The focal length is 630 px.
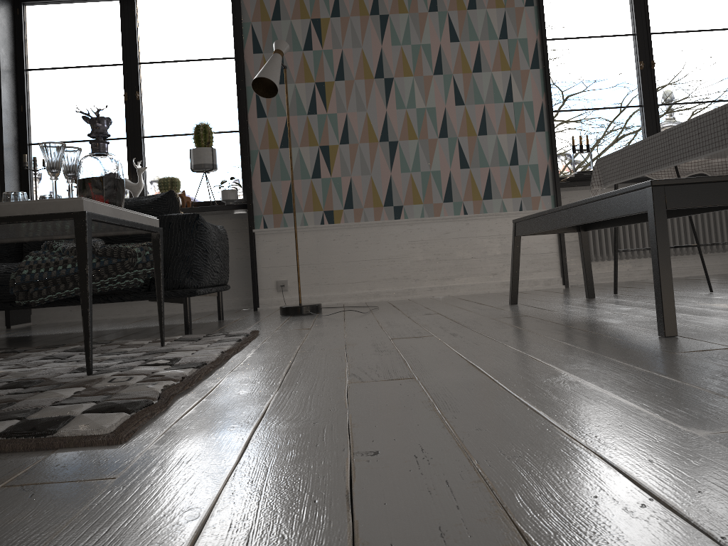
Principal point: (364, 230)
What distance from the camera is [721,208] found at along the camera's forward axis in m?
2.16

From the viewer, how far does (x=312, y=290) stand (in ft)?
15.3

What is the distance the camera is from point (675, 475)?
707 millimetres

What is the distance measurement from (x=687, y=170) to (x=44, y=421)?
3602mm

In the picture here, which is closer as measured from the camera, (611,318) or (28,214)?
(28,214)

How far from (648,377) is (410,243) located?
3.46 m

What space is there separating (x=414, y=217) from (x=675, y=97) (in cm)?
3748

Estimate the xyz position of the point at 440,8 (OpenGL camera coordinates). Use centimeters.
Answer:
(59, 170, -483)

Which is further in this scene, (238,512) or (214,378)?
(214,378)

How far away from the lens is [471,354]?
5.69 feet

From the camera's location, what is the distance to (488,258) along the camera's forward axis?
15.5 ft

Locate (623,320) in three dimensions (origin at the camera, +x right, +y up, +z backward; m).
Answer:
(0.93, -0.33, -2.27)

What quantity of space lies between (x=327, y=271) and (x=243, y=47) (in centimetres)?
181

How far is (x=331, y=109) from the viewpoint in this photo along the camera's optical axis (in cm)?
476

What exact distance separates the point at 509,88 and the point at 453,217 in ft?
3.56

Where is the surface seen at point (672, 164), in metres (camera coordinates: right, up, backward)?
(1.38, 0.29, -2.82)

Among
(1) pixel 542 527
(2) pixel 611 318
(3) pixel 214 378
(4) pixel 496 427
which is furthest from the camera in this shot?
(2) pixel 611 318

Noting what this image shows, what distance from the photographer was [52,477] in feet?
2.87

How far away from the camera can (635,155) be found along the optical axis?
315cm

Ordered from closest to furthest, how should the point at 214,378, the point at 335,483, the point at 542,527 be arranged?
the point at 542,527
the point at 335,483
the point at 214,378

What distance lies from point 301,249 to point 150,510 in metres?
3.98

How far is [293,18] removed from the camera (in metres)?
4.79

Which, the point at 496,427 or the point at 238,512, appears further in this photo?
the point at 496,427
